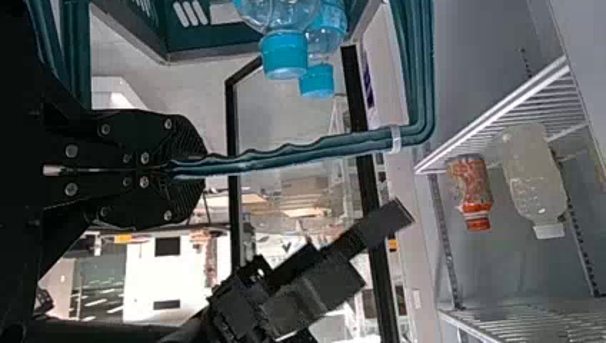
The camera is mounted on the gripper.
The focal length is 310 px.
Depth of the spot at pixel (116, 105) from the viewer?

Around 55.6 inches.

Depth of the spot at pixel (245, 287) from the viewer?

Around 13.5 inches.

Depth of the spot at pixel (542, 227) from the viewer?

Around 14.7 inches.

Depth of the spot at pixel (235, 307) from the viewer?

Around 14.1 inches.

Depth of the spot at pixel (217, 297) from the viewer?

Around 14.4 inches.

